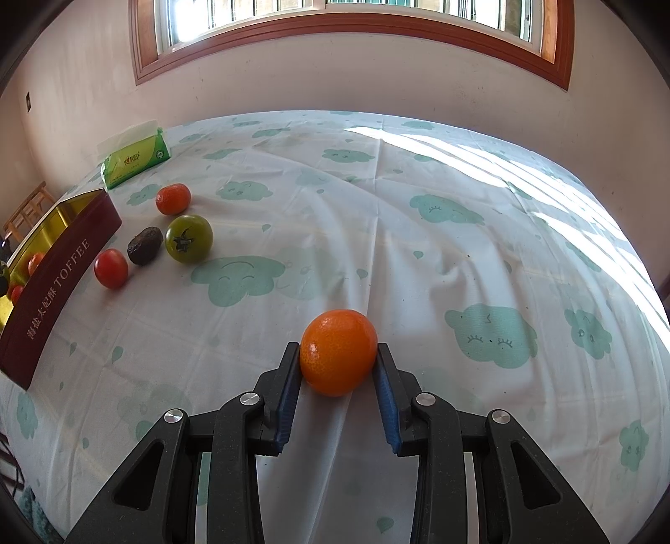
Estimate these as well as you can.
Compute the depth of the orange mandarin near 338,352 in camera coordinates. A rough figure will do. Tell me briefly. Around 101 millimetres.
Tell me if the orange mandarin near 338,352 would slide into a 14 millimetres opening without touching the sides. No
